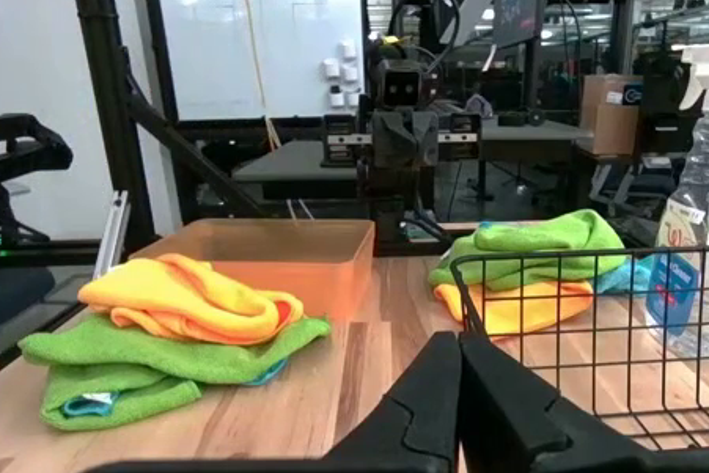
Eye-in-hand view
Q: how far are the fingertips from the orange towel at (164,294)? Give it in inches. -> 16.4 in
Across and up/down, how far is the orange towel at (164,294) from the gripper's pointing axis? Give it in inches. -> 9.2 in to the left; 5.0 in down
